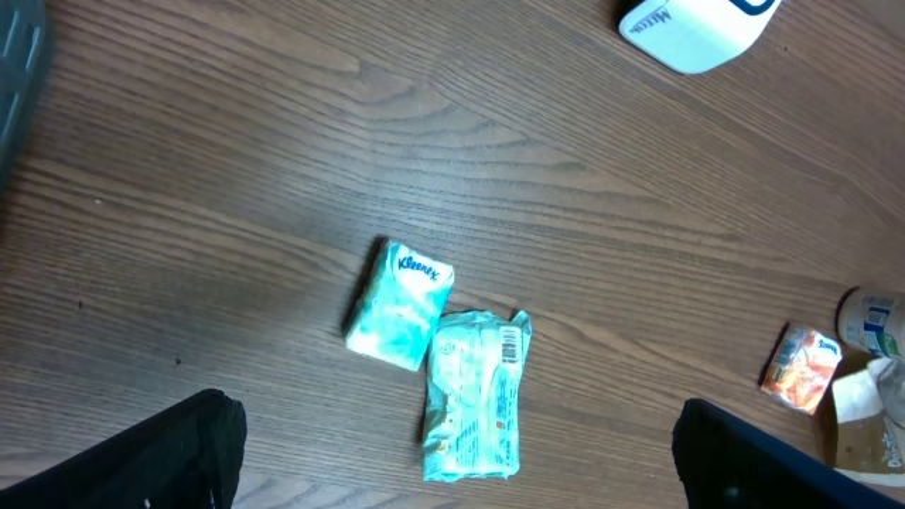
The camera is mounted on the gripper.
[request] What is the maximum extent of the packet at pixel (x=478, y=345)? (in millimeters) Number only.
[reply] 115
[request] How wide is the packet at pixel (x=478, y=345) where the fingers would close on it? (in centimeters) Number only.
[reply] 6.3
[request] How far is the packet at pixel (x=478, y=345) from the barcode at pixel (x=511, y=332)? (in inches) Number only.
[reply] 1.1
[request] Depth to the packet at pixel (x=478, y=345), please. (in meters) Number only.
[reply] 0.323
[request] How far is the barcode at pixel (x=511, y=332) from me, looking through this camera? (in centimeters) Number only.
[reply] 33.2
